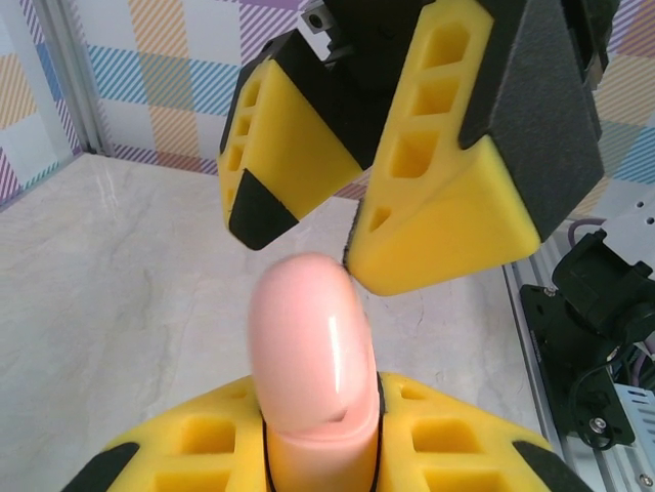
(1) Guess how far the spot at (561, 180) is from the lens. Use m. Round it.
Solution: 0.09 metres.
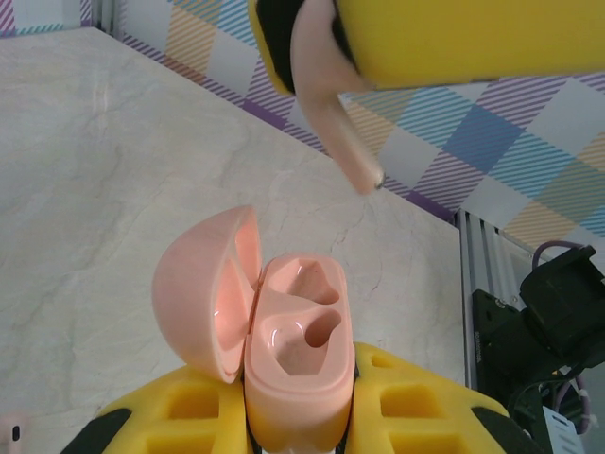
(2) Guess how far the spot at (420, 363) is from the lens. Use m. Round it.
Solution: 0.37 metres.
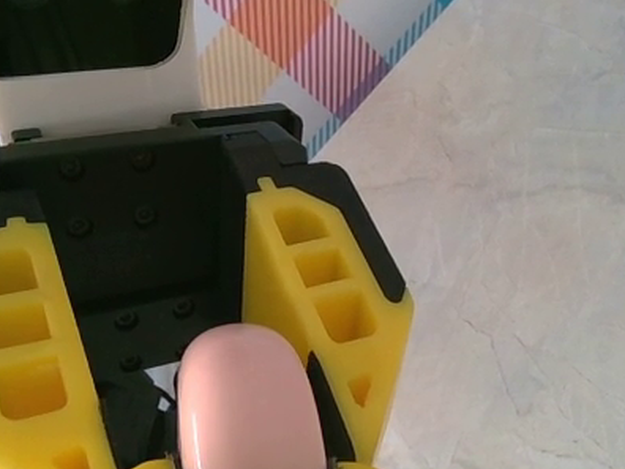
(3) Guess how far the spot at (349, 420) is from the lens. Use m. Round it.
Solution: 0.11 metres.
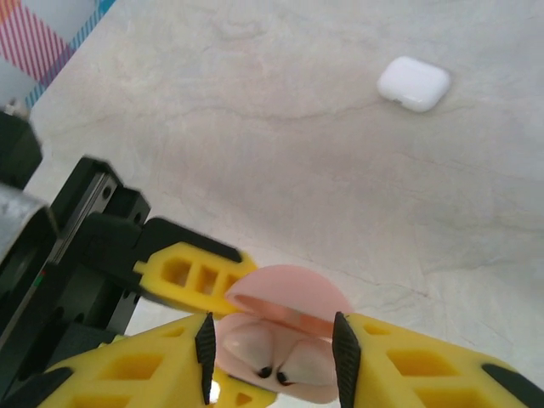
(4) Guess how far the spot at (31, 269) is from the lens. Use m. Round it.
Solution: 0.10 metres.
